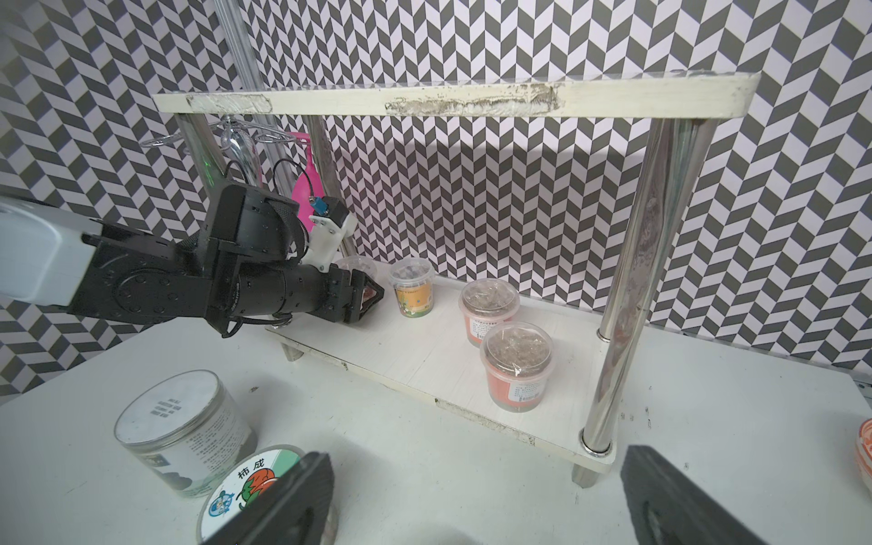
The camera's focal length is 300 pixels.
Is the tin can @ [183, 428] located on the left relative to the gripper in this image? -> Yes.
gripper has to go right for the chrome leg @ [679, 139]? -> Yes.
Is the chrome leg @ [679, 139] beyond where the jaws end up after a 2 inches advance along their pointing direction? -> Yes.
The tin can @ [183, 428]: how far in front of the fingers, along the direction the hand points in inches? Leave out the unit. -> 5.5
